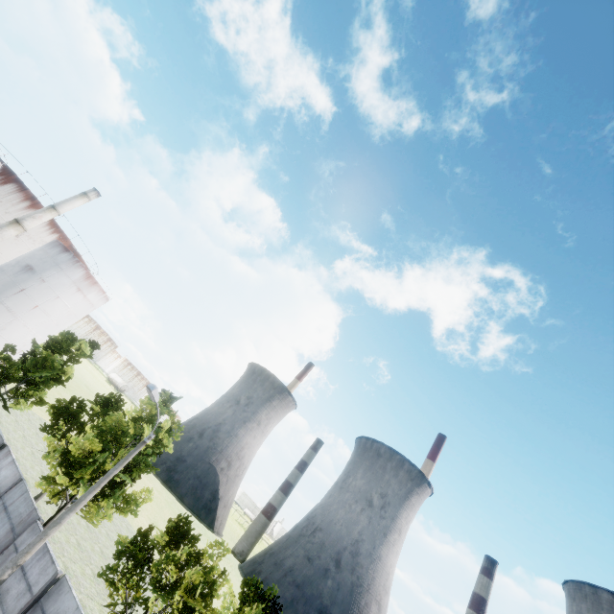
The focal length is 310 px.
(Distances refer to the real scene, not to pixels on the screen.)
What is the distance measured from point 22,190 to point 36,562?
286 ft

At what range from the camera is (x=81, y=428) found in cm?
2134

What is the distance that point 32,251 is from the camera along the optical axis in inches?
1949

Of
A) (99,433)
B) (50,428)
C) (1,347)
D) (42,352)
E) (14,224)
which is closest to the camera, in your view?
(99,433)

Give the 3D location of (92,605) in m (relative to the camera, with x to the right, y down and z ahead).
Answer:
(-13.44, 18.74, 19.25)

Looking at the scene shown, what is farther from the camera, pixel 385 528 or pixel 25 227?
pixel 385 528

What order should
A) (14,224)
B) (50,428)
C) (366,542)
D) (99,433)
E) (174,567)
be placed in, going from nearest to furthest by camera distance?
(174,567) → (99,433) → (50,428) → (14,224) → (366,542)

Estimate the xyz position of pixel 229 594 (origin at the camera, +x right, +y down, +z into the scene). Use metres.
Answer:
(-4.08, 15.18, 16.22)

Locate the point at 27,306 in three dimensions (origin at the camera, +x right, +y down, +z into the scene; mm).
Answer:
(-41960, -72, 46062)

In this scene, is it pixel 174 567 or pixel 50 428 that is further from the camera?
pixel 50 428

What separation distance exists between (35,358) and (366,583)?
7774cm

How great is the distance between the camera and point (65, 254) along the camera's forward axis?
49625mm

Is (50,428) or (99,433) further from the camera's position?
(50,428)

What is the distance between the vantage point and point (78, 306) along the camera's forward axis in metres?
51.3

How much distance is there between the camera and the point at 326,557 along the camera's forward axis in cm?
6781

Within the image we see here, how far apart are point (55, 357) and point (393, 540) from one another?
8309 cm

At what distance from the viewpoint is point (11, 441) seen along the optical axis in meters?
28.5

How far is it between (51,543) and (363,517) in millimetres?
71037

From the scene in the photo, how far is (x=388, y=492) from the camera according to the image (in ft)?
257

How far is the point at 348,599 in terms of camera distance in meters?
63.1

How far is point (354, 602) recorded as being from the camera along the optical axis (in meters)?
63.1

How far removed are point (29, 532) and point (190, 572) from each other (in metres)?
6.94

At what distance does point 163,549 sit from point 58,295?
4864 cm
